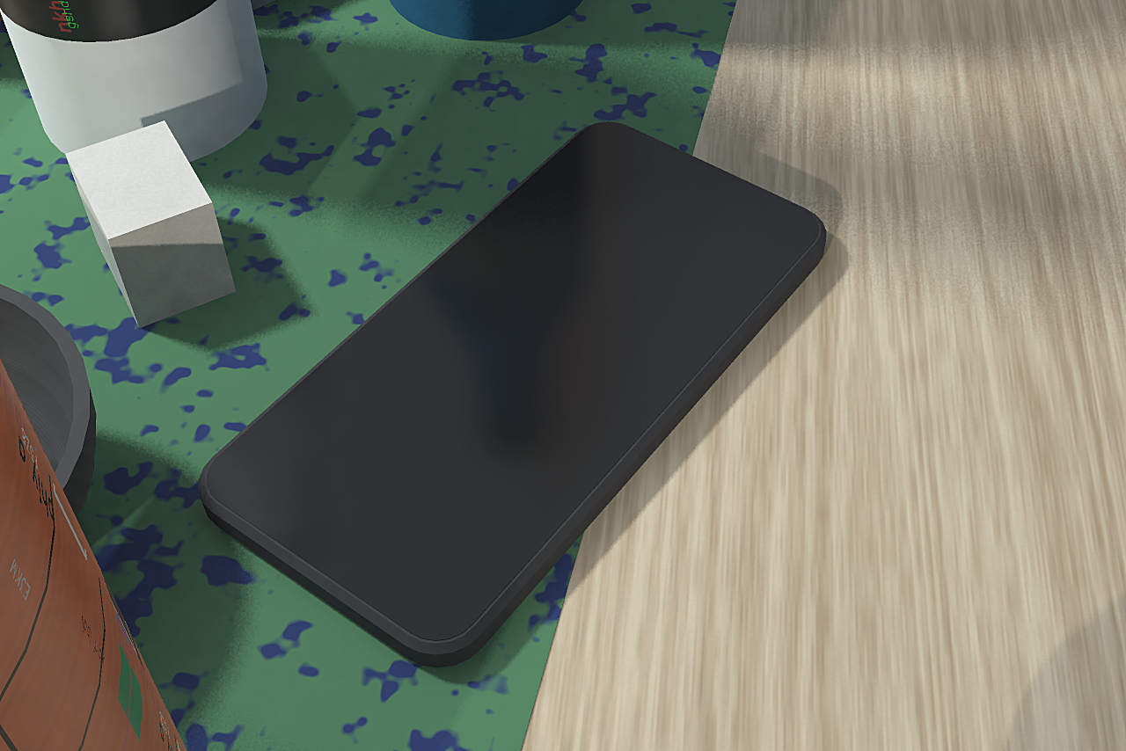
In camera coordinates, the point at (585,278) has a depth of 32.5 cm.
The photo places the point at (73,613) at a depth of 14.0 cm.
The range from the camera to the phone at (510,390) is 30.4 cm.
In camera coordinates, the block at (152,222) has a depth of 30.9 cm.
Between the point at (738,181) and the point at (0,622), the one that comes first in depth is the point at (0,622).
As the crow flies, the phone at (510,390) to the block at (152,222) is 8.6 cm.
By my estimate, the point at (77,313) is 33.1 cm from the camera.
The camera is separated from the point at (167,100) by 34.9 cm.
